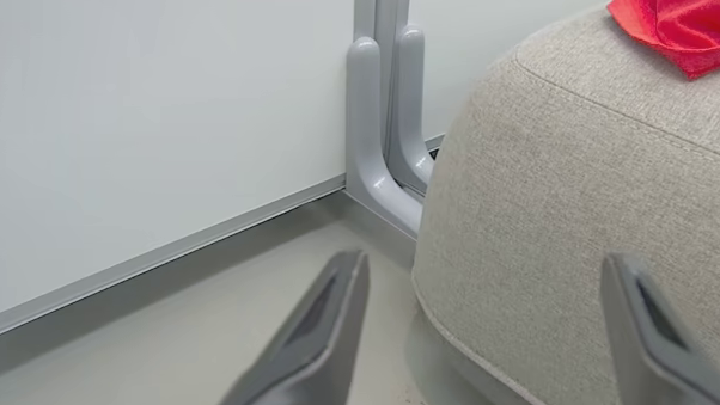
How far into the scene is the point at (717, 216), counting from the camera in centimeters? Answer in JSON. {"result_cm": 27.0}
i need the depth for the point at (580, 368)
Measure in centimeters. Answer in JSON. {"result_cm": 34.8}
Depth order question: does the point at (170, 146) come after the point at (589, 67) going away from the camera? Answer in JSON. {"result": true}
What is the direct line distance between the point at (170, 146) and the point at (603, 136) in centimeters? Answer in JSON. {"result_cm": 37.1}
